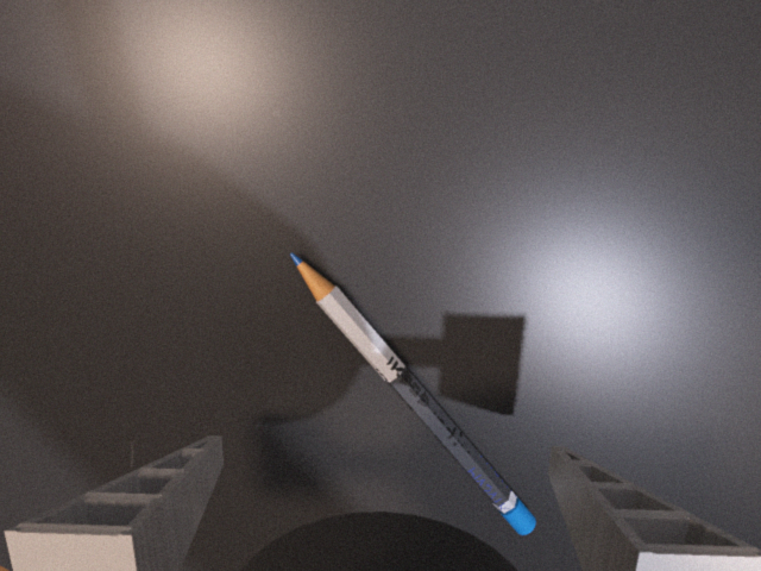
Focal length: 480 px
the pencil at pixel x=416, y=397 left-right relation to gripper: Right.
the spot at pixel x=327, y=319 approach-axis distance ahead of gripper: 22 millimetres.
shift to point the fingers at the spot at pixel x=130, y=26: 73 millimetres to the left, 124 millimetres up.
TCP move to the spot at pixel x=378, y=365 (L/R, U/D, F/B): 2 millimetres to the left, 23 millimetres up, 14 millimetres forward.
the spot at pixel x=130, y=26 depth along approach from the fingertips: 19 millimetres.
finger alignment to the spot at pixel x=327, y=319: 20 millimetres to the left, 36 millimetres up.
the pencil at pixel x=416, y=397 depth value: 158 millimetres.
